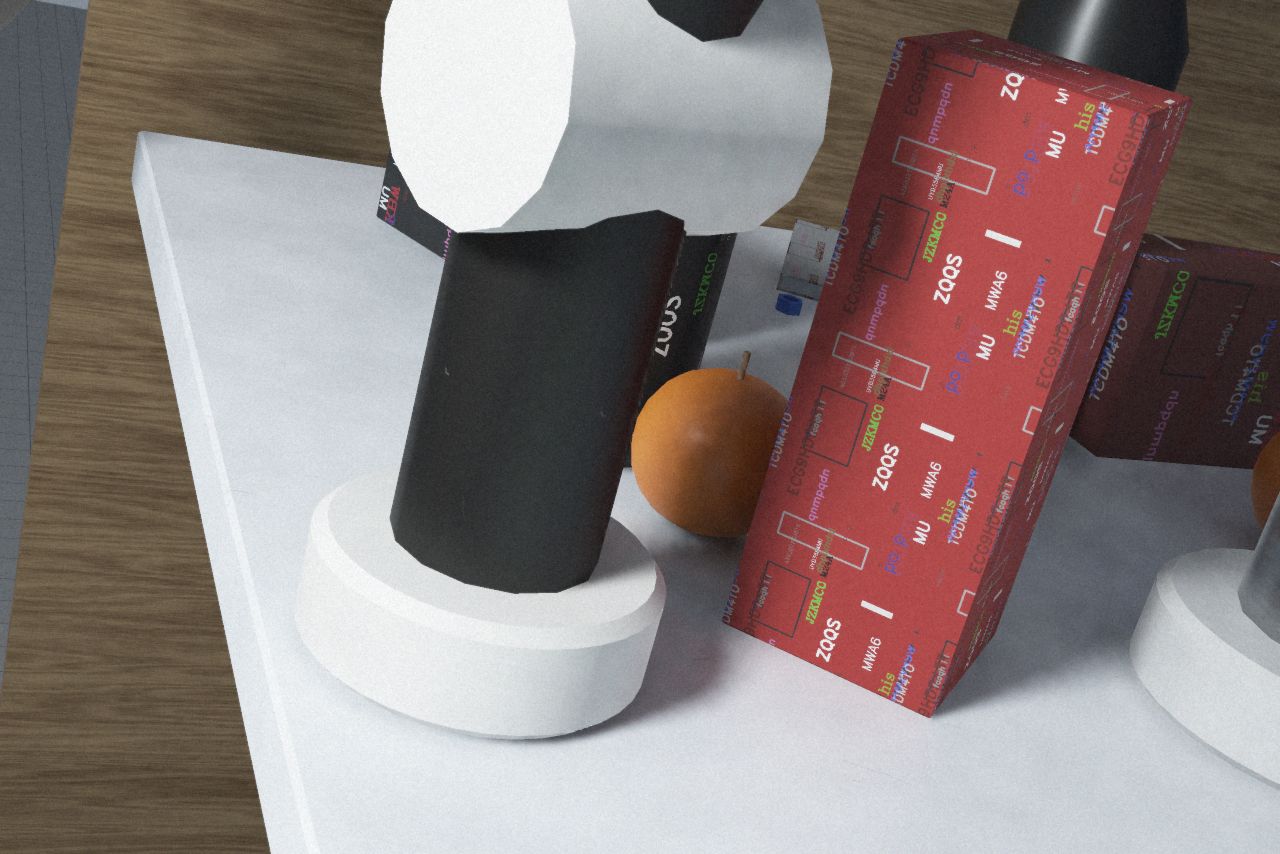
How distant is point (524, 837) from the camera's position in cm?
42.3

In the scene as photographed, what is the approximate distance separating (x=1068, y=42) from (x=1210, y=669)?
29.2 centimetres

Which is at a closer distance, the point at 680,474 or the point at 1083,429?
the point at 680,474

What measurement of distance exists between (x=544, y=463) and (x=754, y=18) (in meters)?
0.125

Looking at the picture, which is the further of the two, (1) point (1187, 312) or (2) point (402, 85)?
(1) point (1187, 312)

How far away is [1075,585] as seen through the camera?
0.654 meters

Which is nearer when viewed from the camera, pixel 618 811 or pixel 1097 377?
pixel 618 811

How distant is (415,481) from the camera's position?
18.25 inches

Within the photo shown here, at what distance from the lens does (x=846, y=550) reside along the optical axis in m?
0.527

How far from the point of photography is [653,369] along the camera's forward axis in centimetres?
62.8

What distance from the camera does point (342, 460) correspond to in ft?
1.950

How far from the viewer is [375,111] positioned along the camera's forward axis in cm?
127.9

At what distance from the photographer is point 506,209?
15.93 inches

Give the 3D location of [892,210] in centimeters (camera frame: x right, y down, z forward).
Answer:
(7.3, -6.3, 49.6)

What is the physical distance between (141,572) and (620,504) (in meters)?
0.863

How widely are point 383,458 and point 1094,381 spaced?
1.197 ft

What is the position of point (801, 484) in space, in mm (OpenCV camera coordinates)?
(50, 18, 529)
